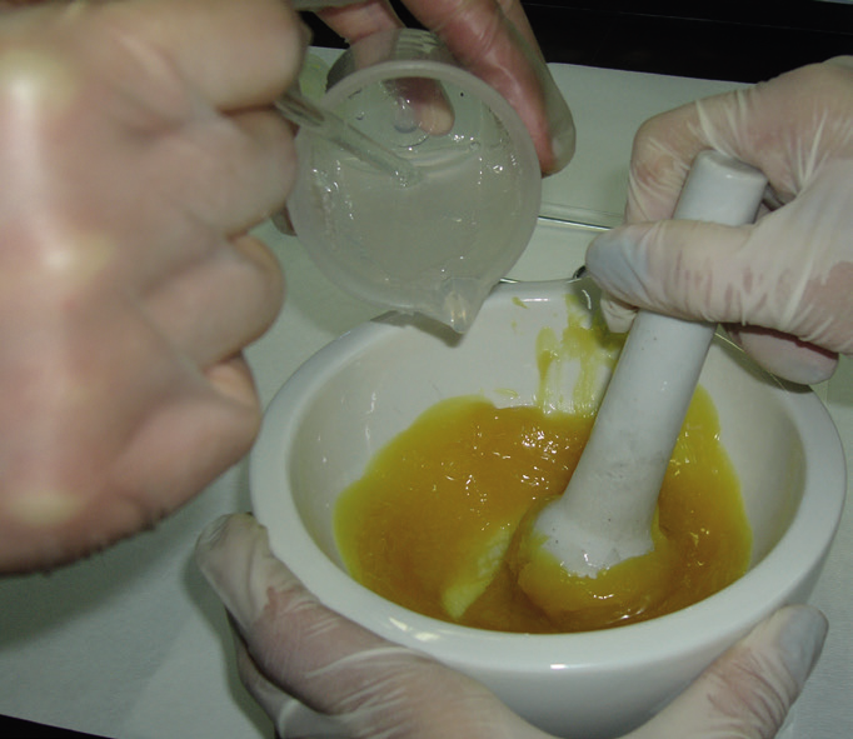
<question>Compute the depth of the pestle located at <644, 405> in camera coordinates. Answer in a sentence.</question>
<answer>The pestle located at <644, 405> sits about 0.320 meters away.</answer>
